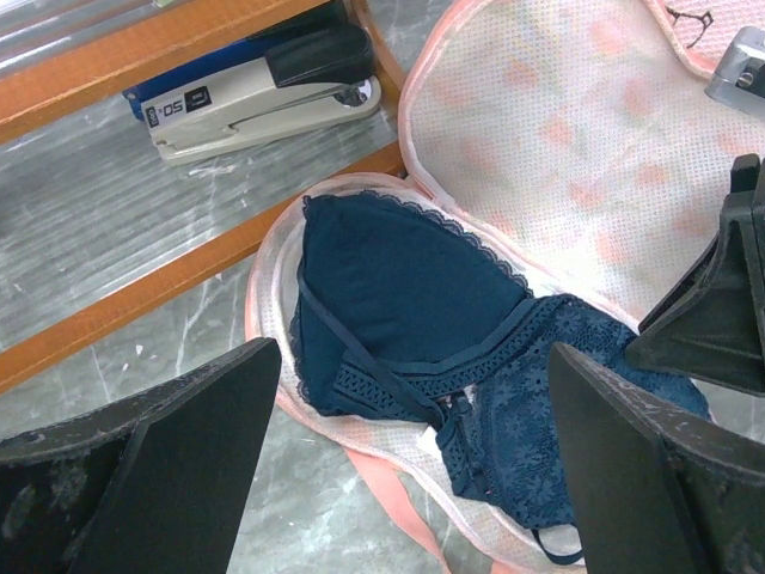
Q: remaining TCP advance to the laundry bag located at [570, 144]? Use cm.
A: Approx. 21.3 cm.
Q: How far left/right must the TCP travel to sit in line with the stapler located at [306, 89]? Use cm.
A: Left by 7.7 cm.
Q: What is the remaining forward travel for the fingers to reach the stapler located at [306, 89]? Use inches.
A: Approx. 8.8 in.
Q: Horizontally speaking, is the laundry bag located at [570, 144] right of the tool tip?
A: Yes.
